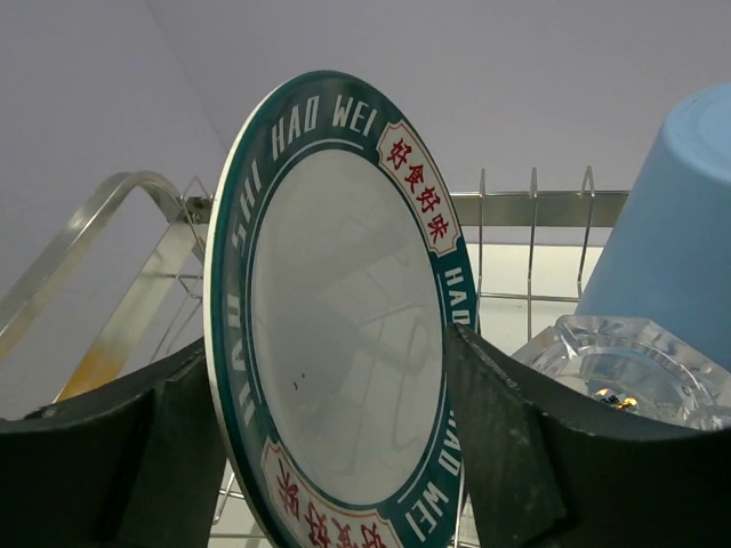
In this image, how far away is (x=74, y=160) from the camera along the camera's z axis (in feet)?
1.50

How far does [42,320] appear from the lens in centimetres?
42.8

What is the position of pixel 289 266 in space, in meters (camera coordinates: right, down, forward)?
(-0.024, -0.003, 0.145)

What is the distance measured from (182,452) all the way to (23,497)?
4.3 cm

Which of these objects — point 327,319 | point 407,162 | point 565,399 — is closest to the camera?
point 565,399

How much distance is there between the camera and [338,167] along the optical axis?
0.568 ft

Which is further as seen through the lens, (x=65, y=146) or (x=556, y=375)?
(x=65, y=146)

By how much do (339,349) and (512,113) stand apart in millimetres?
485

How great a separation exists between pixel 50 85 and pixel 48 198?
4.31 inches

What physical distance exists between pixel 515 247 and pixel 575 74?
11.33 inches

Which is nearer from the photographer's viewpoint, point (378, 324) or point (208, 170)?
point (378, 324)

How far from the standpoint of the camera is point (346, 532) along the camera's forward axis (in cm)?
14.4

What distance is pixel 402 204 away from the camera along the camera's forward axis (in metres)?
0.22

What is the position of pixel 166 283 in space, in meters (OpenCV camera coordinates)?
(-0.147, 0.005, 0.331)

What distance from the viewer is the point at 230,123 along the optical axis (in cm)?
66.0

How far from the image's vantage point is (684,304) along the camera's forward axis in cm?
15.1

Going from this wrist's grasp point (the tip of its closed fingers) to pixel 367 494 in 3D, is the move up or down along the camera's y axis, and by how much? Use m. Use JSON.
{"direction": "down", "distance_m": 0.063}

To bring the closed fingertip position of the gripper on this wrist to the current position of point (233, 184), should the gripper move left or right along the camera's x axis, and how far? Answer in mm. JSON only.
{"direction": "left", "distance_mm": 24}

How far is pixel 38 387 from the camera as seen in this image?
0.43 metres

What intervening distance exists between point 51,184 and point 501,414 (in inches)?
19.37

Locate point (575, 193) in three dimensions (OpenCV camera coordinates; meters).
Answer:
(0.126, -0.050, 0.266)

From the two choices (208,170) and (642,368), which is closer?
(642,368)

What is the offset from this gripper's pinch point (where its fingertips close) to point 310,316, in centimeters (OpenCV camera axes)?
(-1.3, -0.4, 0.5)

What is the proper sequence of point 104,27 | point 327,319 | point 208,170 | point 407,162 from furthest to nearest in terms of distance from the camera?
point 208,170
point 104,27
point 407,162
point 327,319

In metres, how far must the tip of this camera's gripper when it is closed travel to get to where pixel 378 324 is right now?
0.05

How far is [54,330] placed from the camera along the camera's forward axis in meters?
0.44

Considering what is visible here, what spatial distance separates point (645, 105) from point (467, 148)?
0.21 m
